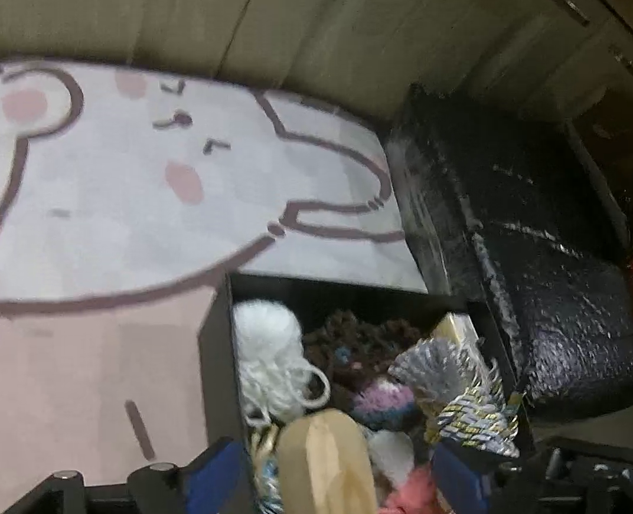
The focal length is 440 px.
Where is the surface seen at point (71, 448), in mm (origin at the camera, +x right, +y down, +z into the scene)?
(-135, 96, 196)

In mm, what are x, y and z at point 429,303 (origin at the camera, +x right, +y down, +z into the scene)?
(77, 31, 295)

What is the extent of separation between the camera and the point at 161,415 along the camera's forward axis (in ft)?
0.753

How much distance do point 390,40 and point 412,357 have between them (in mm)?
362

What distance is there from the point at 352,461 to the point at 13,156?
1.080 ft

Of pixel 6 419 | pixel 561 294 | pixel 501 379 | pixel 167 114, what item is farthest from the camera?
pixel 167 114

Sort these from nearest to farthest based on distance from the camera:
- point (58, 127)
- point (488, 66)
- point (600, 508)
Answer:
point (600, 508), point (58, 127), point (488, 66)

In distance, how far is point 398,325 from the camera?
0.857ft

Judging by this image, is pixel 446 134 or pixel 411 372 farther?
pixel 446 134

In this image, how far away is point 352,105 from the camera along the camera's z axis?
49.5cm

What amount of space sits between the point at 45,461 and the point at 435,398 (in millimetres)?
206

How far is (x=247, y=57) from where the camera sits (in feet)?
1.396

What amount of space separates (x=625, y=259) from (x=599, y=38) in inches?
10.75

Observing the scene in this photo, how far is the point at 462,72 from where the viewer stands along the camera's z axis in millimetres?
465

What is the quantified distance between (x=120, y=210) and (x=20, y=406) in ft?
0.508

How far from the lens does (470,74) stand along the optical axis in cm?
46.6

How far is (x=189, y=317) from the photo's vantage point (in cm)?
27.5

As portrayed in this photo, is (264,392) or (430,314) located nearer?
(264,392)

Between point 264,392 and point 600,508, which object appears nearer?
point 600,508

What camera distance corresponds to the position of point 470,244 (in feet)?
1.139

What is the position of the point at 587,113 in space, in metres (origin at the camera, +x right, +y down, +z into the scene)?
(0.367, -0.220, 0.511)

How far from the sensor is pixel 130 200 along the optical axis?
12.09 inches

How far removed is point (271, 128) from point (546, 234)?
0.281 meters
